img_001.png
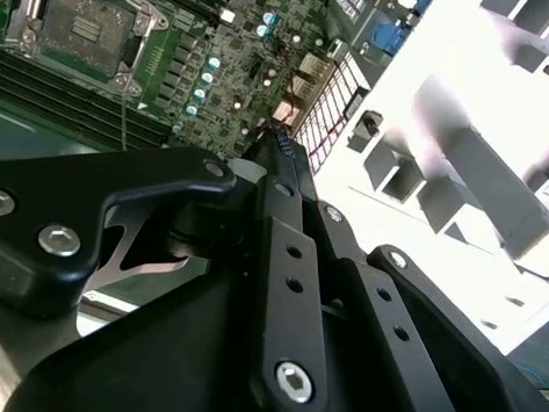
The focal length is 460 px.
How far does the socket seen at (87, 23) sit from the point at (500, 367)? Around 32.0 cm.
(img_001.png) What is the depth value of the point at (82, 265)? Around 7.2 cm.
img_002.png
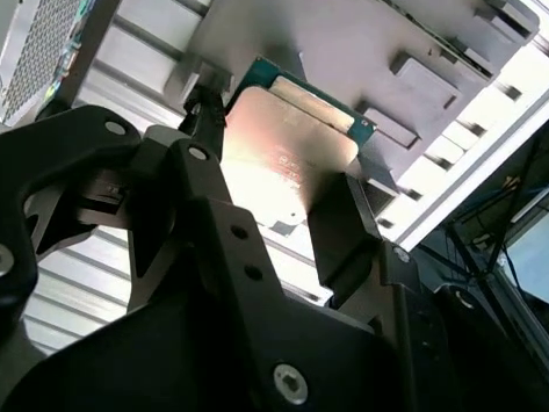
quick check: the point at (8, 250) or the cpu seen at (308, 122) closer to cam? The point at (8, 250).
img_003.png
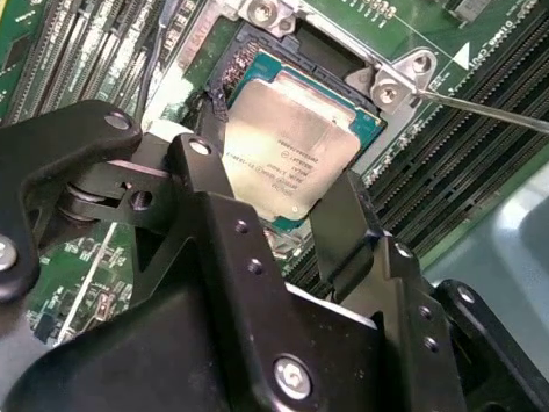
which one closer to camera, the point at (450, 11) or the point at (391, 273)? The point at (391, 273).
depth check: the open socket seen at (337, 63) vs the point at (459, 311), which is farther The open socket seen at (337, 63).
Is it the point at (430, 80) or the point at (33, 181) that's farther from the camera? The point at (430, 80).
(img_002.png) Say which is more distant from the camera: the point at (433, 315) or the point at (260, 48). The point at (260, 48).
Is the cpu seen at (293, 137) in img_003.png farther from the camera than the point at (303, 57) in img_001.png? No.
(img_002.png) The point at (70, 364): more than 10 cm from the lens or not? No.
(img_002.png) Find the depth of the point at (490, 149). Around 41.8 cm.
